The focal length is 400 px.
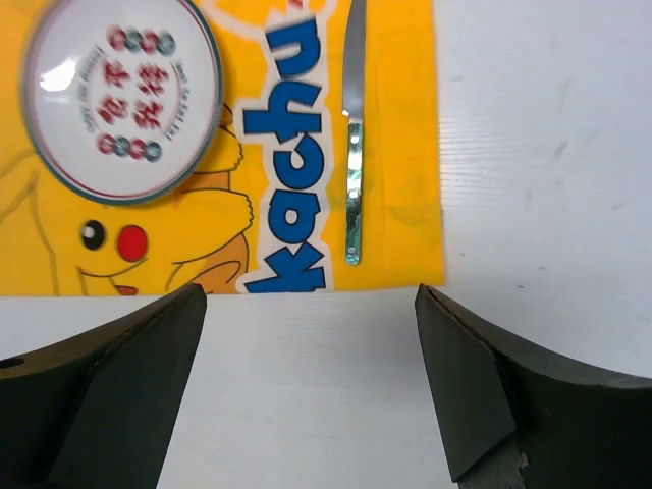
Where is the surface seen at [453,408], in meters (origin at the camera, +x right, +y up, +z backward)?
(0.035, -0.043, -0.109)

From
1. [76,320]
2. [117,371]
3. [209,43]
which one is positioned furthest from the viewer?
[76,320]

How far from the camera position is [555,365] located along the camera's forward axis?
78 mm

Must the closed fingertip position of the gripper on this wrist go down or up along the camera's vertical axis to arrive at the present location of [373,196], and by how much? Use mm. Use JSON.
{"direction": "up", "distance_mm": 62}

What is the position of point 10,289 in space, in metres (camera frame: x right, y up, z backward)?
(-0.330, -0.041, -0.412)

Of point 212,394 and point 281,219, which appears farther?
point 212,394

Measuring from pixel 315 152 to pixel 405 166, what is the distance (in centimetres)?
7.7

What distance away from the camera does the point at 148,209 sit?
373mm

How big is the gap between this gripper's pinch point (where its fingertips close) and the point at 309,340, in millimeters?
217

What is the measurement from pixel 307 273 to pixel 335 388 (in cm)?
10.7

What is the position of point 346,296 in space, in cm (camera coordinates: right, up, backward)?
(1.8, -4.0, -34.6)

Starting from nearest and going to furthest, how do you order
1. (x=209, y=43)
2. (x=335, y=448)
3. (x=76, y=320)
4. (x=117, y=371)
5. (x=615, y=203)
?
(x=117, y=371) < (x=615, y=203) < (x=209, y=43) < (x=335, y=448) < (x=76, y=320)

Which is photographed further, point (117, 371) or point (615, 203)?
point (615, 203)

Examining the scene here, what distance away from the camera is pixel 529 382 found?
0.069 metres

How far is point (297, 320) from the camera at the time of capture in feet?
1.171

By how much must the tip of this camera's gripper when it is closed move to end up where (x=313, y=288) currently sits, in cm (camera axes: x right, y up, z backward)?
(-0.5, -1.7, -20.0)

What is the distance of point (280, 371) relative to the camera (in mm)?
364

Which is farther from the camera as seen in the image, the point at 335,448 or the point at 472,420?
the point at 335,448

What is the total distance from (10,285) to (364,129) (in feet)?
1.294

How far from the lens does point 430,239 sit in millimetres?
327

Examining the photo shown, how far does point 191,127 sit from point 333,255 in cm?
17.0

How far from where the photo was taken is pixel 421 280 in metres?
0.332

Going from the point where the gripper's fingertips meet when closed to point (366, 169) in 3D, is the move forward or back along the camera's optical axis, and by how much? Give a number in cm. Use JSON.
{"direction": "forward", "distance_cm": 18.3}

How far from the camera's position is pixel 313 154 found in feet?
1.111

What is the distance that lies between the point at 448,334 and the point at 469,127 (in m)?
0.250

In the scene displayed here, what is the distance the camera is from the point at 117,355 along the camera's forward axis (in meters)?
0.088

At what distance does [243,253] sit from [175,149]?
0.112 metres
